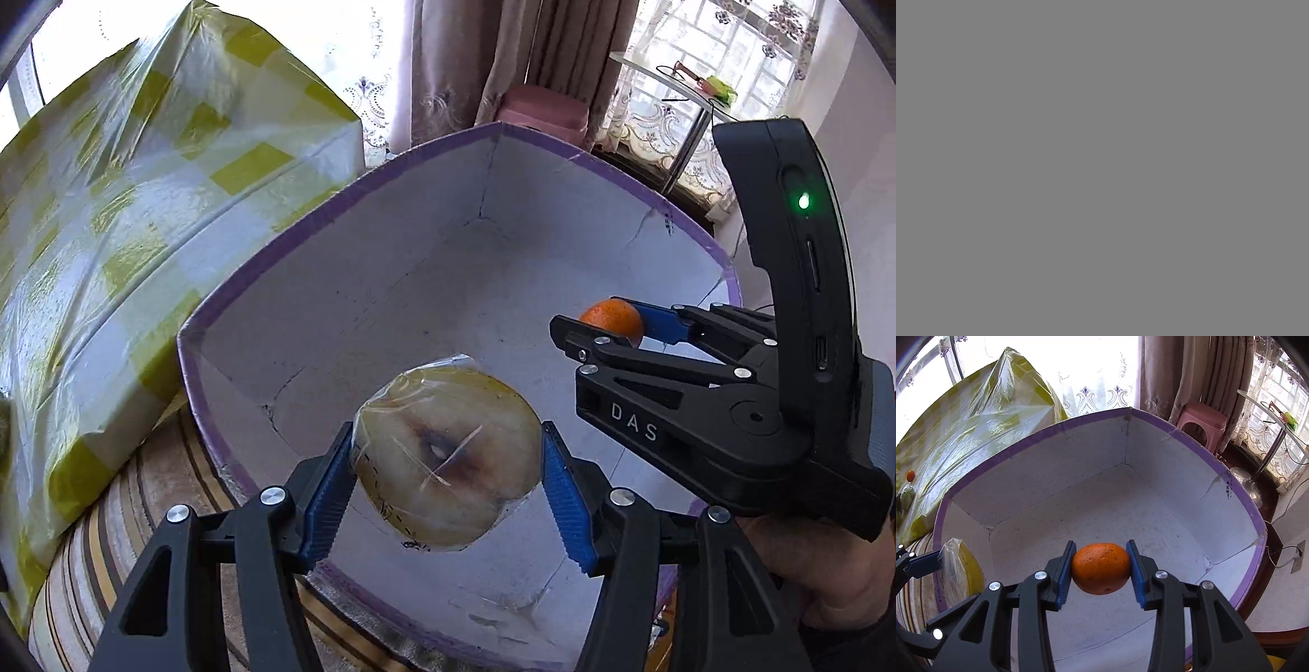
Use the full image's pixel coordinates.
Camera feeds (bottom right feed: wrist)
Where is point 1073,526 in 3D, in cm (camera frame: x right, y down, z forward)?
(-4.0, 3.0, 22.7)

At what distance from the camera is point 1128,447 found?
25.2 centimetres

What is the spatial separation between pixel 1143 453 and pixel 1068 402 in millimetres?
797

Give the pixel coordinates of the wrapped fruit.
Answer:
(957, 568)

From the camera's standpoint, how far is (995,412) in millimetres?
261

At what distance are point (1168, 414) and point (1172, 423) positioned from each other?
6.5cm

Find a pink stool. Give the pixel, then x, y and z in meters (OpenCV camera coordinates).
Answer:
(1203, 421), at (0.567, -0.474, 0.664)

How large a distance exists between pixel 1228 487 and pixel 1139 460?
0.15 m

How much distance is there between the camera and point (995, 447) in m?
0.18

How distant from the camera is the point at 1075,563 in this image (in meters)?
0.10

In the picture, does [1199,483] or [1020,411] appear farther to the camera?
[1020,411]

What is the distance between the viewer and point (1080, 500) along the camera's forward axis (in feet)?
0.82

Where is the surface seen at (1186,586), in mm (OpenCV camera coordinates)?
(46, 44, 70)

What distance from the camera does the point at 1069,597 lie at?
17.5 cm

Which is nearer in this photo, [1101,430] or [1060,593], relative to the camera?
[1060,593]

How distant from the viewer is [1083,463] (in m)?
0.24

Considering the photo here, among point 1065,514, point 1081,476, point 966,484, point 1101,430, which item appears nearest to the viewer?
point 966,484

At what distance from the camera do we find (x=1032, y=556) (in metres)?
0.20

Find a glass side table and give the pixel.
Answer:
(1257, 401)

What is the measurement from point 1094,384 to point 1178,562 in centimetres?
98.3
